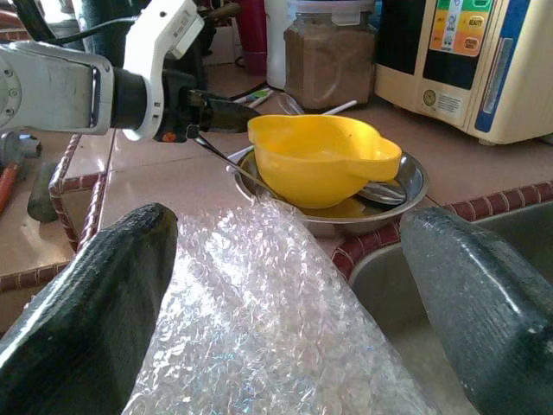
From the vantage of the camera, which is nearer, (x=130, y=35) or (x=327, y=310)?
(x=327, y=310)

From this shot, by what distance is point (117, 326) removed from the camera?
6.2 cm

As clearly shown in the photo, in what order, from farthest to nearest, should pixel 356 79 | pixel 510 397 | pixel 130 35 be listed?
pixel 356 79 > pixel 130 35 > pixel 510 397

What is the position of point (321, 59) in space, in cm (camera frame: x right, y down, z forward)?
(6.6, -19.6, 47.0)

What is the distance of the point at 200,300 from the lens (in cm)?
18.0

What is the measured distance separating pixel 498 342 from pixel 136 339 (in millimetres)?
69

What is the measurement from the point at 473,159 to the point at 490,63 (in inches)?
3.78

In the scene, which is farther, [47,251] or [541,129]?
[47,251]

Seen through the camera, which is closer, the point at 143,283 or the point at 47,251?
the point at 143,283

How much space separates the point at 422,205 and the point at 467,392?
256 millimetres

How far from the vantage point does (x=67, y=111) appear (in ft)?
0.80

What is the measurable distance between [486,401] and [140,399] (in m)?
0.13

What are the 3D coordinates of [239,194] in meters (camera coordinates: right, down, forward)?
(-0.032, -0.008, 0.329)

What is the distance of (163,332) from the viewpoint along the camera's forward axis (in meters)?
0.17

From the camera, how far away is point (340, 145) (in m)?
0.32

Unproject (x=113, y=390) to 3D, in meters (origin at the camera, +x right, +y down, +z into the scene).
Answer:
(-0.030, 0.035, 0.064)

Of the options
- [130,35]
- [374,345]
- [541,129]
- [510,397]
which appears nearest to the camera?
[510,397]

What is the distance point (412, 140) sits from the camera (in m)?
0.42

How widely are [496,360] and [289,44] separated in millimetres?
528

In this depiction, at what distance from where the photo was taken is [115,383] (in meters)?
0.06

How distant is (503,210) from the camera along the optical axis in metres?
0.31

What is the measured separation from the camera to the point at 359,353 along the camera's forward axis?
0.479 ft

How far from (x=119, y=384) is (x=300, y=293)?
113 millimetres
